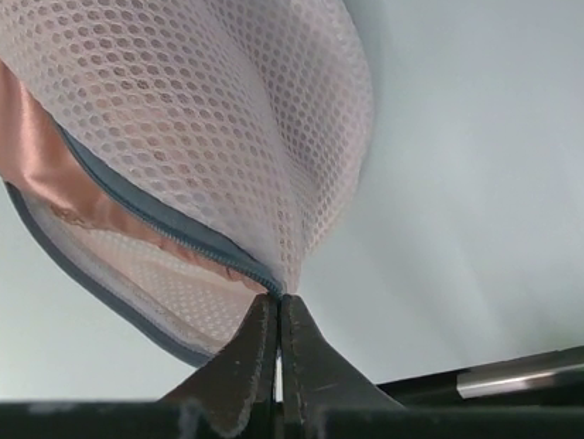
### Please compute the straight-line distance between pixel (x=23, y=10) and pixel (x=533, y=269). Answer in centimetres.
They're about 23.1 centimetres apart.

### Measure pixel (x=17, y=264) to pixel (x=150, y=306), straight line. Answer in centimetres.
The distance is about 21.7 centimetres.

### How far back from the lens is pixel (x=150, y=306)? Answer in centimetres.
Its depth is about 20.1 centimetres.

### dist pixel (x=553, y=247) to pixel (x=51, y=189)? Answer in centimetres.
Estimated: 21.4 centimetres.

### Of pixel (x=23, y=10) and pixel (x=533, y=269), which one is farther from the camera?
That's pixel (x=533, y=269).

